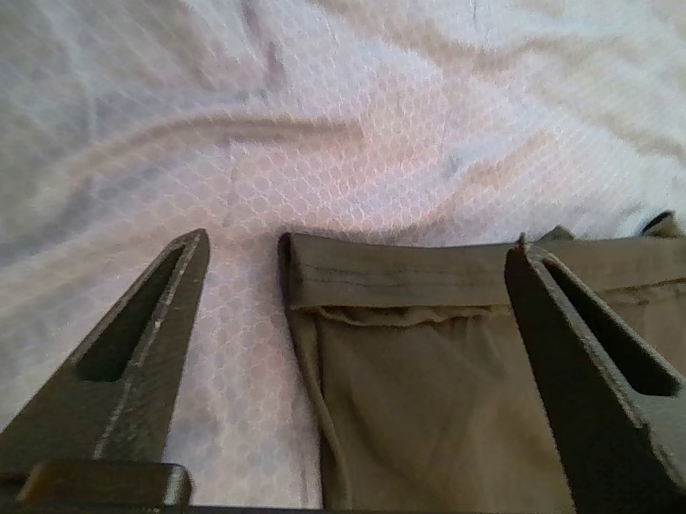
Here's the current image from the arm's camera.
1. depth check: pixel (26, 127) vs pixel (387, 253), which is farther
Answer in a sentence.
Pixel (387, 253) is further away.
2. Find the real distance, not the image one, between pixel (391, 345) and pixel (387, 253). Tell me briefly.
Approximately 4.7 cm.
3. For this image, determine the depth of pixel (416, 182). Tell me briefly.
Around 25.4 cm.
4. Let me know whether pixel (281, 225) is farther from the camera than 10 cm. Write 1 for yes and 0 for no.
1
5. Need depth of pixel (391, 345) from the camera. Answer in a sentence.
Pixel (391, 345) sits about 23.5 cm away.
